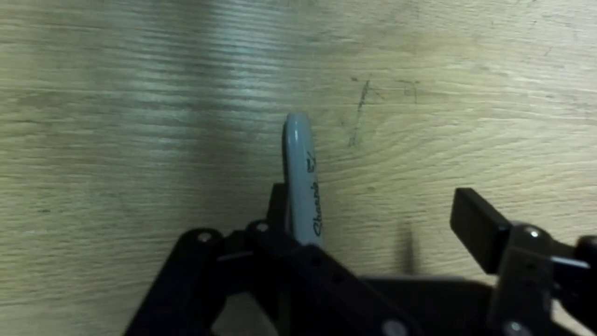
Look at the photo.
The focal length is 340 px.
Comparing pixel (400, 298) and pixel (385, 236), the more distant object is pixel (385, 236).
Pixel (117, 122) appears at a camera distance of 17.8 centimeters.
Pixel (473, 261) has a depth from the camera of 21.7 centimeters.
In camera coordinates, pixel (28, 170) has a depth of 16.6 centimeters.
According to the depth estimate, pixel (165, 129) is 18.3 centimeters from the camera.
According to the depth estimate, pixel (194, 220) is 18.2 centimeters from the camera.
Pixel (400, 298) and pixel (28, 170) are 17.9 centimeters apart.
